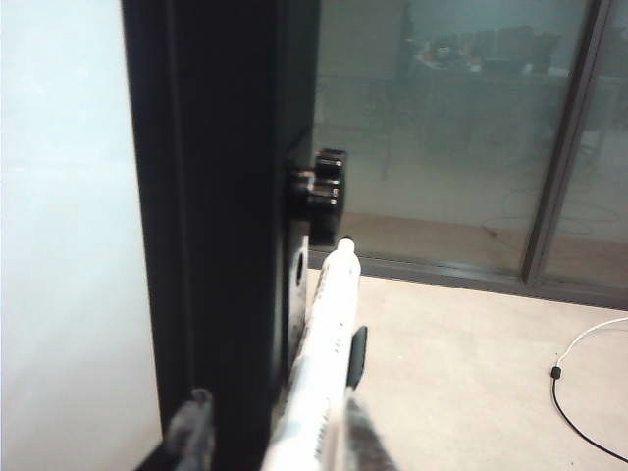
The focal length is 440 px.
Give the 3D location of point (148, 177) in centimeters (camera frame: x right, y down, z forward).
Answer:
(-3.6, -1.2, 9.5)

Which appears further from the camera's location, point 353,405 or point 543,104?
point 543,104

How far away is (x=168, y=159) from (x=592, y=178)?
6.138ft

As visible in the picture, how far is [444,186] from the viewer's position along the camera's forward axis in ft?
5.637

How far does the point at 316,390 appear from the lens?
10.9 cm

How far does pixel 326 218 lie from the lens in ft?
0.326

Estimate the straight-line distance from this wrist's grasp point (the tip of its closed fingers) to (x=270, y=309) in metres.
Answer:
0.021

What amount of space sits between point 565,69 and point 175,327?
68.32 inches

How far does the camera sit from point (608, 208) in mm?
1686

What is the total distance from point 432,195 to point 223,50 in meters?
1.724

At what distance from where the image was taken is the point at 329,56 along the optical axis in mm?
1558

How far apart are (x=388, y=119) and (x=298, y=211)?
1604mm

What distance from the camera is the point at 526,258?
179.8cm

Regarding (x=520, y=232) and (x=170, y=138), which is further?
(x=520, y=232)

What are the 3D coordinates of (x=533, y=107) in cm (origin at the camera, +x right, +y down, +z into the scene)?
(74.6, -44.2, 156.5)

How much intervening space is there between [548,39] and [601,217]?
2.295ft

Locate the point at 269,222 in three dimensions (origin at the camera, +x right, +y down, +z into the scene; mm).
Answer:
(-10, -2, 92)

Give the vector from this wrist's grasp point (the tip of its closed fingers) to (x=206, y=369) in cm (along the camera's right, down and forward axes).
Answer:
(-1.9, -0.4, 1.4)

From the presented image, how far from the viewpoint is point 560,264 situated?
181.4cm

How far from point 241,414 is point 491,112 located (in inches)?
65.69

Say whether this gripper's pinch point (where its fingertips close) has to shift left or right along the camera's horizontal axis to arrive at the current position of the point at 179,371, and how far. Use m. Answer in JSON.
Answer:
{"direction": "left", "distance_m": 0.027}

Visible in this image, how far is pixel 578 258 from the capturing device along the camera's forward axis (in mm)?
1793

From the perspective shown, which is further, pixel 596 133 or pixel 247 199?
pixel 596 133

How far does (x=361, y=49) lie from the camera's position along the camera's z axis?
1.537 metres
